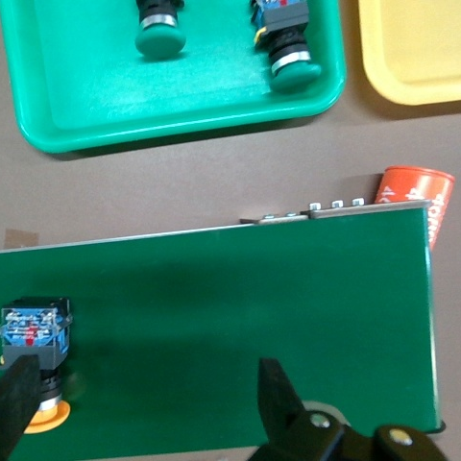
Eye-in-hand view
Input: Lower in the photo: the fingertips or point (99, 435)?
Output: point (99, 435)
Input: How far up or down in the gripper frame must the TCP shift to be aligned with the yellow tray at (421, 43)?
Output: 19.3 centimetres up
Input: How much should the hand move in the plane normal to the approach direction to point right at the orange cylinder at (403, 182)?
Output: 17.7 centimetres to the right and 8.3 centimetres up
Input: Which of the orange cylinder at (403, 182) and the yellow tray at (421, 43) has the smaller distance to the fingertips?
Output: the orange cylinder
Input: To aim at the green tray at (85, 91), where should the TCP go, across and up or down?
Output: 6.3 centimetres to the left and 15.8 centimetres up
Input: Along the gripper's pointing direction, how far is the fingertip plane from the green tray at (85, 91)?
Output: 16.2 centimetres
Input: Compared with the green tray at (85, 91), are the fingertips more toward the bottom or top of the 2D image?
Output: bottom
